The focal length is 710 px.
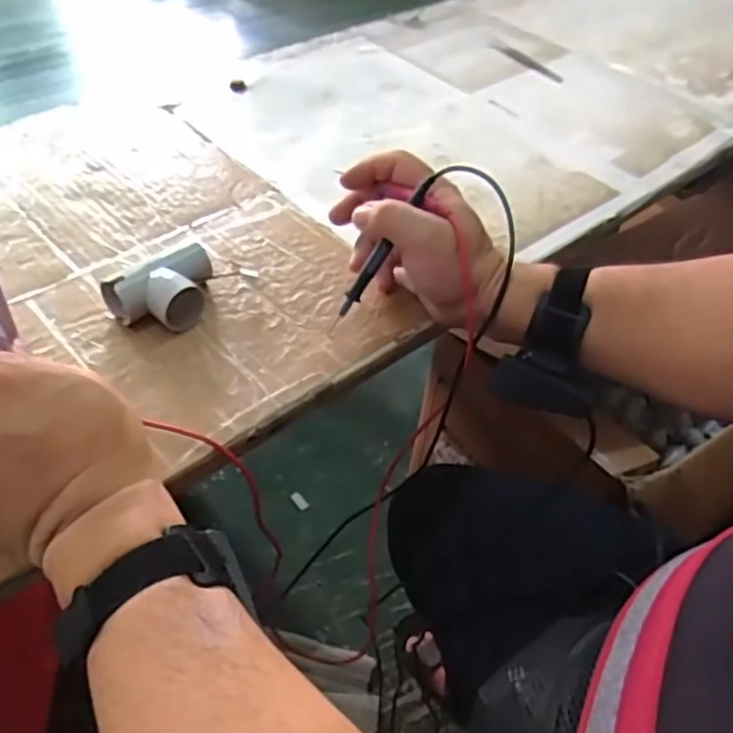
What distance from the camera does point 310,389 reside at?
47.5cm

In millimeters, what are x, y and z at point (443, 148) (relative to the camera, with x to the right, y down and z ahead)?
(77, -219, 709)

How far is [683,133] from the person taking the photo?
0.759 metres

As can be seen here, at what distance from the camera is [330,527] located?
1.267 metres

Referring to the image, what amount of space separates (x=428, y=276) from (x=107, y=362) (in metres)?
0.223

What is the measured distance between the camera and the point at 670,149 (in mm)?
738

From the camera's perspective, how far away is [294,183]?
641 mm

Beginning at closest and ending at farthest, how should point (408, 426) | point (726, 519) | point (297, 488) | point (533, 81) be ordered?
point (533, 81) < point (726, 519) < point (297, 488) < point (408, 426)

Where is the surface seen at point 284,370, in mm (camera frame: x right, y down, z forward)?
(-56, 3, 481)

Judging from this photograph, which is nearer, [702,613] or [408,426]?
[702,613]

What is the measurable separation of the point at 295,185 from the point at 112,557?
0.417 m

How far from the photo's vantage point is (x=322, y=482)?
1.311 meters

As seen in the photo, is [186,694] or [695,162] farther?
[695,162]

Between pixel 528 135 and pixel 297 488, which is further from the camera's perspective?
pixel 297 488

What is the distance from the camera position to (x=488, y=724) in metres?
0.405

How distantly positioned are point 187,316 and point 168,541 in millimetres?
213

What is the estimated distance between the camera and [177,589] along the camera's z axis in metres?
0.291

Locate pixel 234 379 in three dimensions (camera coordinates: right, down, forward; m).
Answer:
(-0.088, 0.009, 0.470)

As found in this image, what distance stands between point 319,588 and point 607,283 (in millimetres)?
836

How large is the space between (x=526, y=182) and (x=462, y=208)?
0.223 metres

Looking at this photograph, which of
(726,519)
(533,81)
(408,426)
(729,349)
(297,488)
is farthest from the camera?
(408,426)

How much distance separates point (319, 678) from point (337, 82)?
82.9 cm

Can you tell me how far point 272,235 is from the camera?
58.4 cm
